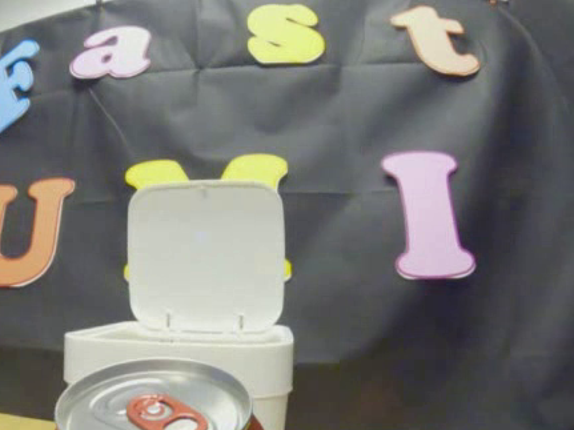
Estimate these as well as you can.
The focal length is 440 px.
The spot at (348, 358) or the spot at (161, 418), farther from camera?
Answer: spot at (348, 358)
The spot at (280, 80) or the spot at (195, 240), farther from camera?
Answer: spot at (280, 80)
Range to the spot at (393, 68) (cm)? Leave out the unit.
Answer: 98.8
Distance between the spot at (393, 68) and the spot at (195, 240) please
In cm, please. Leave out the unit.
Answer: 77.2
